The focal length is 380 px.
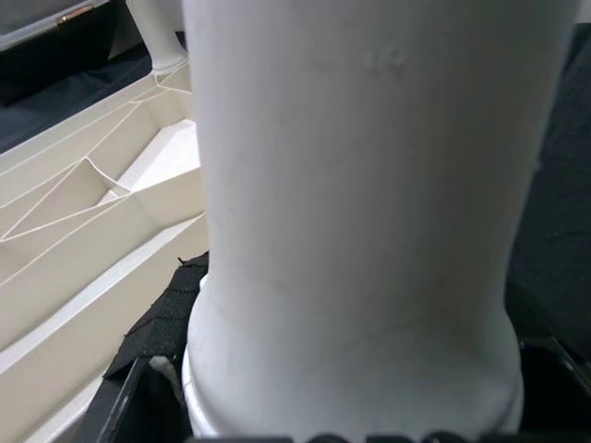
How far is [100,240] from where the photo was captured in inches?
8.88

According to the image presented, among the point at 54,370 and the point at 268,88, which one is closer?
the point at 268,88

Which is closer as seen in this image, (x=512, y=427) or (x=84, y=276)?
(x=512, y=427)

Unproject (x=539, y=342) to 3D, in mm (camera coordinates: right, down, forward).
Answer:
(41, 21, 64)

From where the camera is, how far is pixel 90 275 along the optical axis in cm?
21.9

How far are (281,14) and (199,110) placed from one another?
0.021m

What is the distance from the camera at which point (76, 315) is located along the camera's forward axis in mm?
179

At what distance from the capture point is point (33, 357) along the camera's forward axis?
166 millimetres

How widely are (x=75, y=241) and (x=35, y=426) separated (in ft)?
0.324

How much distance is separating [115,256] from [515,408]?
0.223m

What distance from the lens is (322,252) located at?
0.052 metres

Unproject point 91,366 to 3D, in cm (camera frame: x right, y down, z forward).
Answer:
(-9.7, 6.8, 17.5)

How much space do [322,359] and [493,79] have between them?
0.045 m

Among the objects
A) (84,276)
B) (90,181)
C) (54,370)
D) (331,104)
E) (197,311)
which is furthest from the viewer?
(90,181)

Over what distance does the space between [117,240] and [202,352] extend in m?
0.194

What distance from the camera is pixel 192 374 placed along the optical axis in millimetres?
63

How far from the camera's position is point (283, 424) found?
0.188ft

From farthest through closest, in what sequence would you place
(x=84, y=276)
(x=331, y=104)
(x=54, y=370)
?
(x=84, y=276), (x=54, y=370), (x=331, y=104)

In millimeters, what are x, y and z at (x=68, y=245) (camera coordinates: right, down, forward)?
(-135, 14, 219)

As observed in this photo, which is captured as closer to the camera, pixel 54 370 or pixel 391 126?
pixel 391 126

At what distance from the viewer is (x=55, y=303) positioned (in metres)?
0.208

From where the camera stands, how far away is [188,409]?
6.3cm
